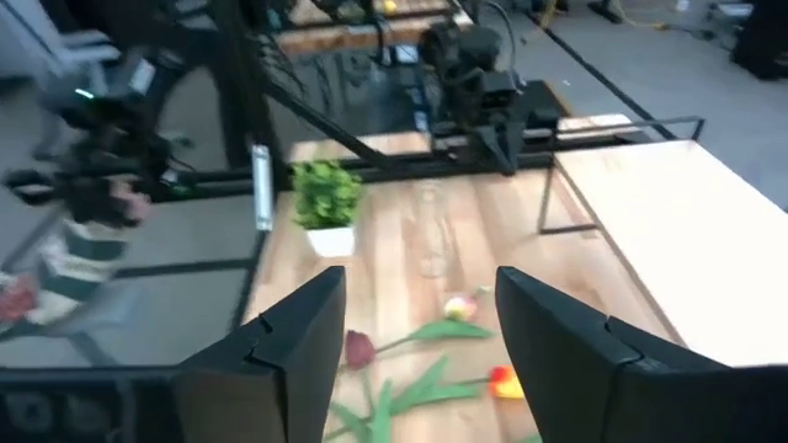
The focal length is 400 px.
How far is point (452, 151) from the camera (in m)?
0.585
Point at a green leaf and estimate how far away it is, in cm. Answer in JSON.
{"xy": [382, 419], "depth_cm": 44.2}
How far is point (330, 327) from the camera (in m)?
0.088
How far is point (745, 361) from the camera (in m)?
0.315
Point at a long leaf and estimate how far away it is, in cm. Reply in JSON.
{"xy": [406, 400], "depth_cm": 46.2}
